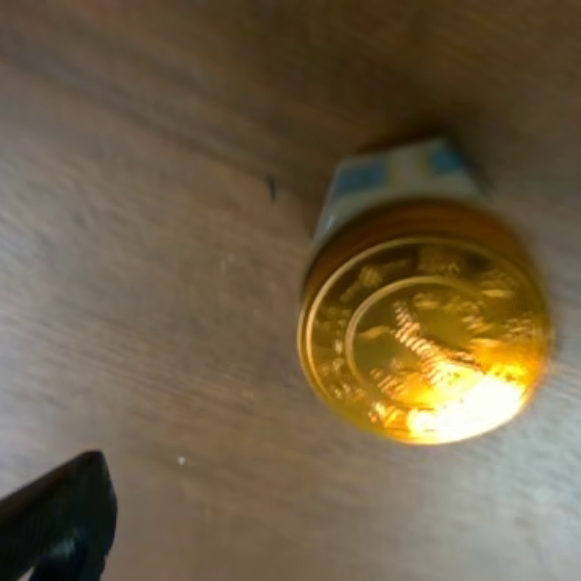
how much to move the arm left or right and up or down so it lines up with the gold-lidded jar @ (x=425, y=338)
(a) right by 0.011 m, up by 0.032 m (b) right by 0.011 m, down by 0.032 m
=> (a)
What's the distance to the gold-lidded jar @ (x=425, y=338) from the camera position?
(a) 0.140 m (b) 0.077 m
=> (b)
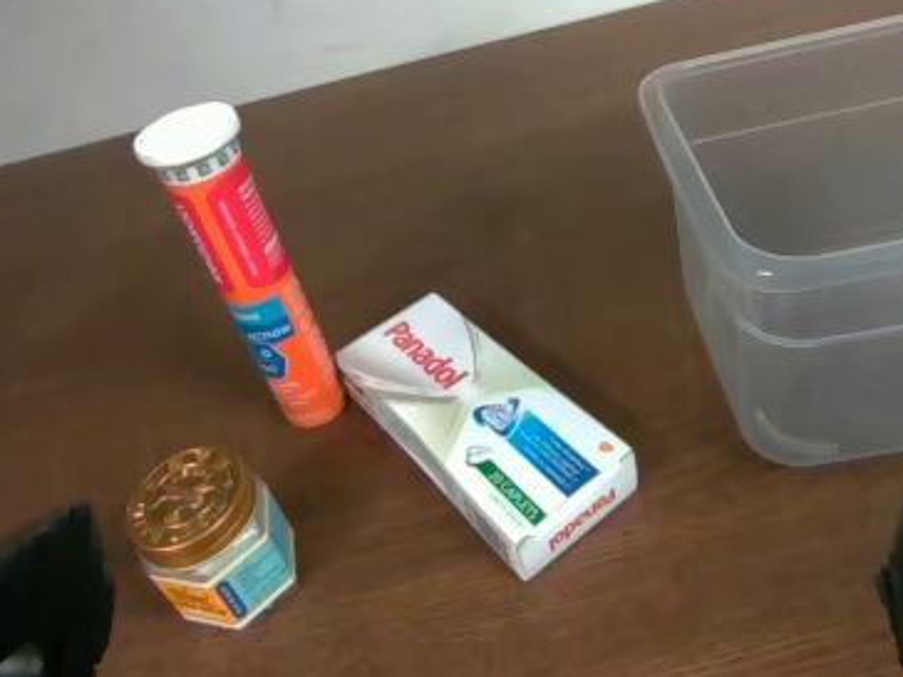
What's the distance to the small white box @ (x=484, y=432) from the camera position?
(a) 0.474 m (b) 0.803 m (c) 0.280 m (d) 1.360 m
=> (c)
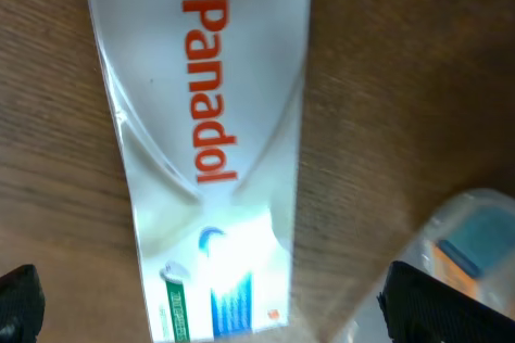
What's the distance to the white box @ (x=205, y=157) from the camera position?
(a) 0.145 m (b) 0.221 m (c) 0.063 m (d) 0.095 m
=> (d)
